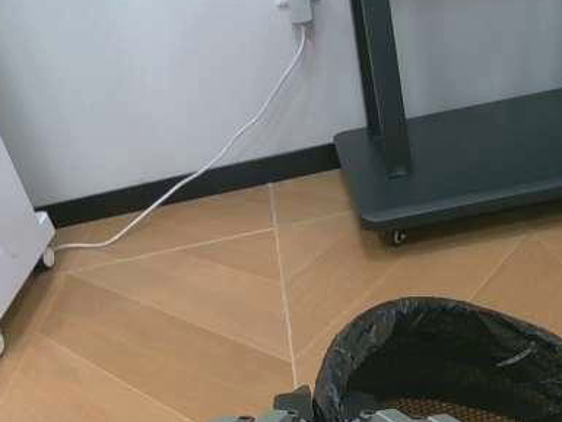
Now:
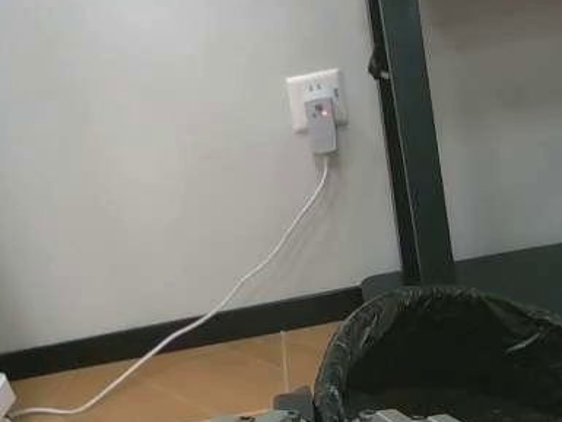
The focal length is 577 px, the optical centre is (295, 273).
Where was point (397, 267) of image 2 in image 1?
[363, 124]
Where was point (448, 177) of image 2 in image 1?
[404, 45]
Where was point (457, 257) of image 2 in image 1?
[410, 116]
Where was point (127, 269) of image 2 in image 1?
[138, 129]
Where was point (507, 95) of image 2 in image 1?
out of view
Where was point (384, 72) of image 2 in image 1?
out of view
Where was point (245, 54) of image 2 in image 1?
out of view
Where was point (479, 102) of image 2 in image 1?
out of view
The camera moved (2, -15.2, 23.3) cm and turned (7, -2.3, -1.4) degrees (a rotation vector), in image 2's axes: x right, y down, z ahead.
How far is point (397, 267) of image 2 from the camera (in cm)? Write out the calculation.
Match in image 1: (363, 124)
Lens distortion: small
With the camera's turn undone = (363, 124) rotated by (-7, 2.3, 1.4) degrees = (387, 199)
Disparity in y = 199 − 267 = -68 px
Pixels from centre = 199 − 273 = -74 px
Depth = (focal length × move down − pixels from centre × move ahead) / disparity = (577 × (-15.2) − (-74) × 23.3) / (-68) = (-8770.4 − (-1724.2)) / (-68) = -7046.2 / (-68) = 103.6 cm
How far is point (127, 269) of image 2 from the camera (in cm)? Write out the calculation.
Match in image 1: (138, 129)
Lens distortion: small
With the camera's turn undone = (138, 129) rotated by (-7, 2.3, 1.4) degrees = (168, 200)
Disparity in y = 200 − 269 = -69 px
Pixels from centre = 200 − 273 = -73 px
Depth = (focal length × move down − pixels from centre × move ahead) / disparity = (577 × (-15.2) − (-73) × 23.3) / (-69) = (-8770.4 − (-1700.9)) / (-69) = -7069.5 / (-69) = 102.5 cm
